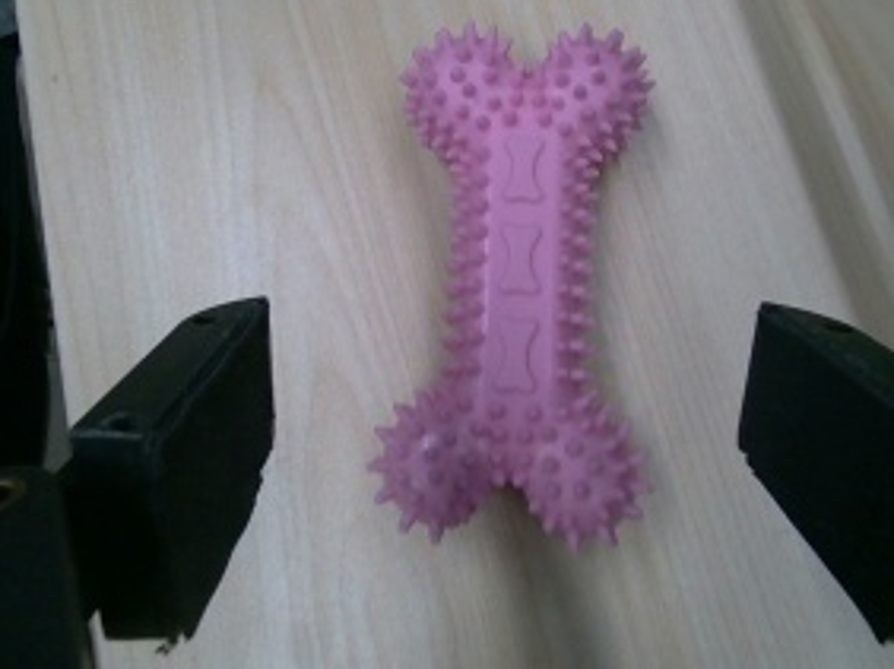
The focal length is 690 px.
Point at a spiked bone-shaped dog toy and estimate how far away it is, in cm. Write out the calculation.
Position in the image: (508, 423)
Endpoints: (507, 481), (516, 66)
Span in the image = sqrt((516 - 507)^2 + (481 - 66)^2) = 415 px
Physical span: about 9.3 cm
Depth = focal length * physical span / span in the image = 690 * 9.3 / 415 = 15.5 cm
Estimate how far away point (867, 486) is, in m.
0.075
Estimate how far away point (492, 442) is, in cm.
14.1
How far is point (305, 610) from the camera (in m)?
0.164
